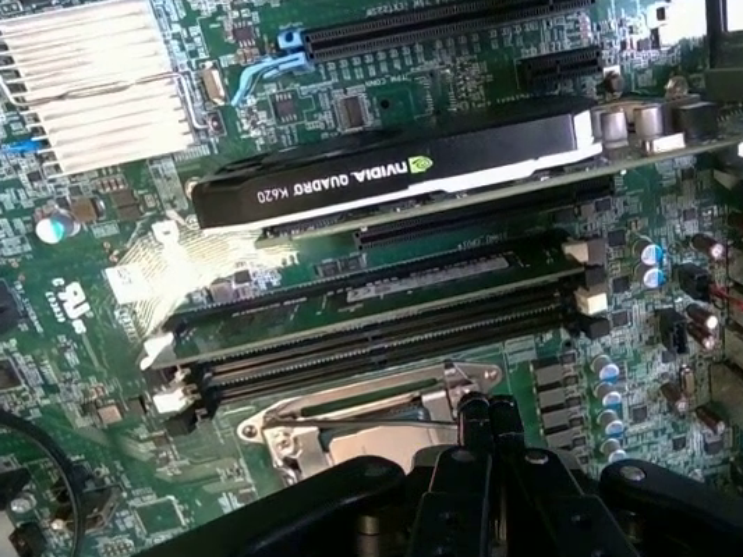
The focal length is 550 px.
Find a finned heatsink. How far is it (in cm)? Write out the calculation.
Location: (88, 74)
Edges: (75, 8), (108, 166)
Apparent size = sqrt((108 - 75)^2 + (166 - 8)^2) = 161 px
Real size: about 4.4 cm
Distance = focal length * real size / apparent size = 550 * 4.4 / 161 = 15.0 cm
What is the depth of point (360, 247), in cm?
18.2
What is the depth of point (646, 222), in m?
0.204
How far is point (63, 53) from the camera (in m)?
0.153
